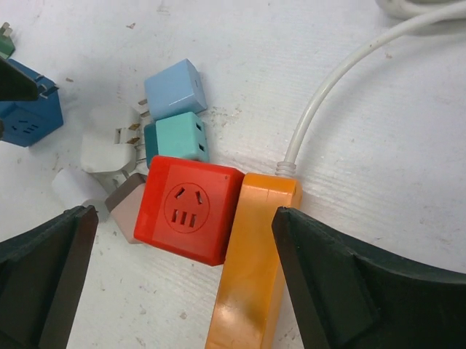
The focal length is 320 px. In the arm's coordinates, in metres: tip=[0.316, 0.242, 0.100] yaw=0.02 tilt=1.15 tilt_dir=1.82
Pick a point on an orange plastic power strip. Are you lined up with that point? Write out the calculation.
Orange plastic power strip: at (251, 269)
Spot straight below the gripper: (215, 218)
Error right in the picture ~ 0.018 m
Error up in the picture ~ -0.028 m
Picture right, in the arm's axes = (cos(yaw), sin(yaw)) = (cos(0.02), sin(0.02)) = (1.000, 0.020)
Picture up, in the arm's axes = (-sin(yaw), cos(yaw)) = (-0.020, 1.000)
Move = error right * picture right + error up * picture up = 0.018 * (1.000, 0.020) + (-0.028) * (-0.020, 1.000) = (0.019, -0.028) m
New position = tip + move = (0.316, 0.242) + (0.019, -0.028) = (0.335, 0.214) m
Length of the move = sqrt(0.019**2 + (-0.028)**2) = 0.034 m
Lined up (within 0.02 m)? 0.034 >= 0.02, so no
